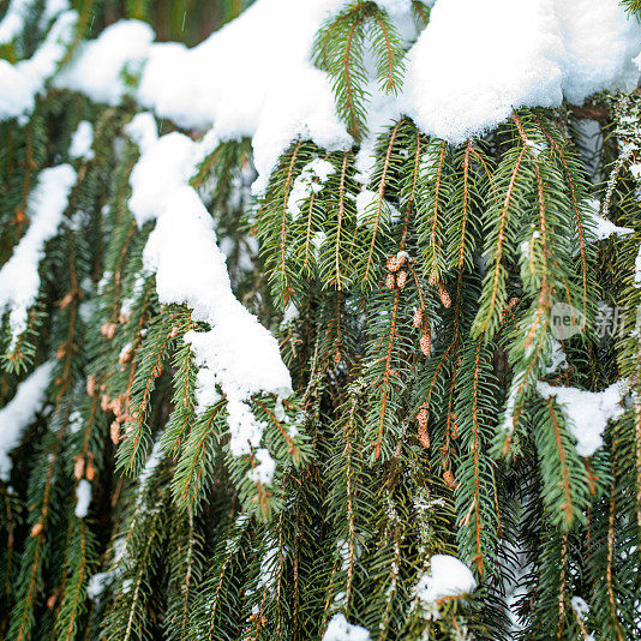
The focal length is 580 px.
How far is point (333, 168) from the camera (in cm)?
63.3
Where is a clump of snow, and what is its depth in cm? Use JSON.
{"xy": [201, 277], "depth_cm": 62.9}
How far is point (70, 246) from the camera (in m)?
0.86
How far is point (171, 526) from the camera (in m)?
0.69
